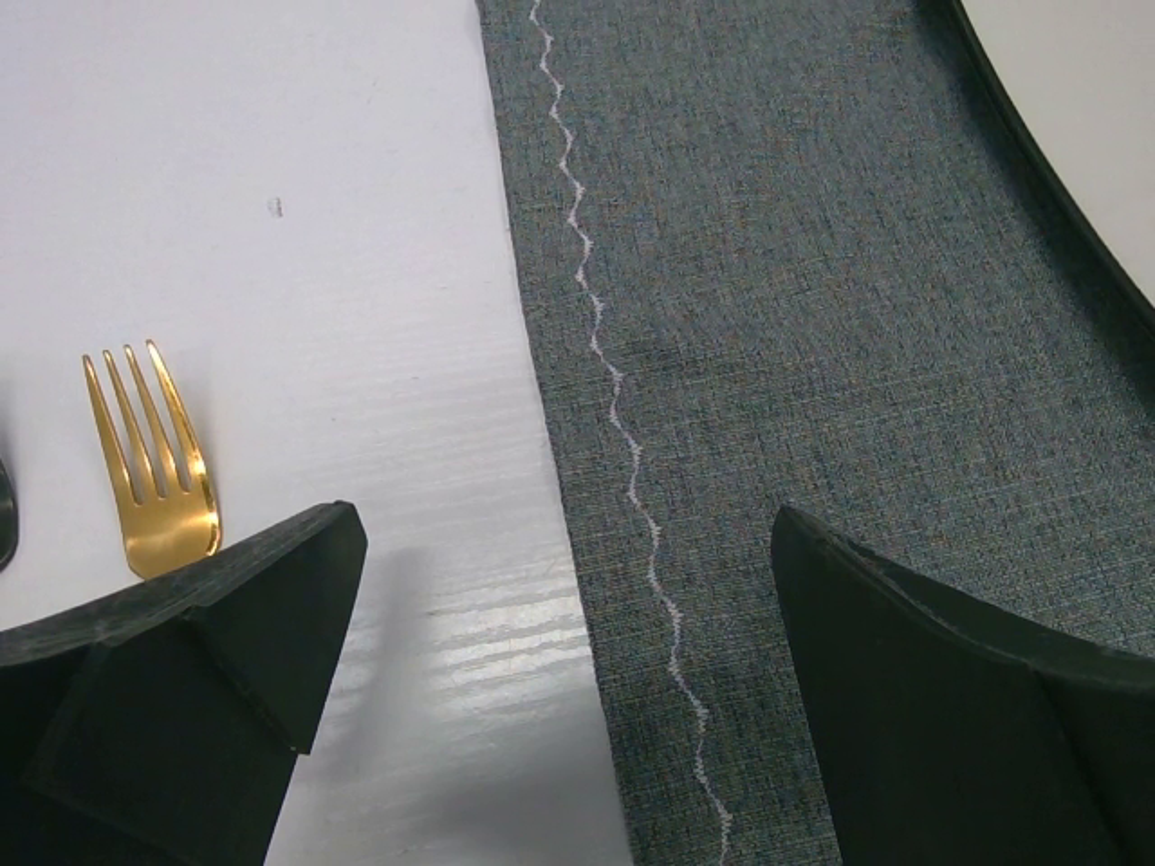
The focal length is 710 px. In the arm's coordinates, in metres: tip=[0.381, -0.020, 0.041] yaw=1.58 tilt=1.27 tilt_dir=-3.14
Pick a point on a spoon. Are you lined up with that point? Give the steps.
Spoon: at (9, 527)
Where the gripper would land if lowered straight down: (565, 548)
Error right in the image ≈ -0.140 m
Error up in the image ≈ 0.002 m
Image right, in the arm's axes = (cos(yaw), sin(yaw)) = (cos(1.58), sin(1.58)) = (-0.009, 1.000)
Image up, in the arm's axes = (-sin(yaw), cos(yaw)) = (-1.000, -0.009)
Move = error right * image right + error up * image up = -0.140 * (-0.009, 1.000) + 0.002 * (-1.000, -0.009) = (-0.001, -0.140) m
Goal = tip + move = (0.381, -0.020) + (-0.001, -0.140) = (0.380, -0.160) m
Length of the move = sqrt((-0.001)^2 + (-0.140)^2) = 0.140 m
Lined up (within 0.02 m)? 0.140 >= 0.02, so no
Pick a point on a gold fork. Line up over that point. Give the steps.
Gold fork: at (170, 518)
Where the gripper would land if lowered straight down: (565, 548)
Error right in the image ≈ -0.099 m
Error up in the image ≈ 0.005 m
Image right, in the arm's axes = (cos(yaw), sin(yaw)) = (cos(1.58), sin(1.58)) = (-0.009, 1.000)
Image up, in the arm's axes = (-sin(yaw), cos(yaw)) = (-1.000, -0.009)
Move = error right * image right + error up * image up = -0.099 * (-0.009, 1.000) + 0.005 * (-1.000, -0.009) = (-0.004, -0.099) m
Goal = tip + move = (0.381, -0.020) + (-0.004, -0.099) = (0.377, -0.119) m
Length of the move = sqrt((-0.004)^2 + (-0.099)^2) = 0.099 m
Lined up before the move (within 0.02 m)? 0.099 >= 0.02, so no
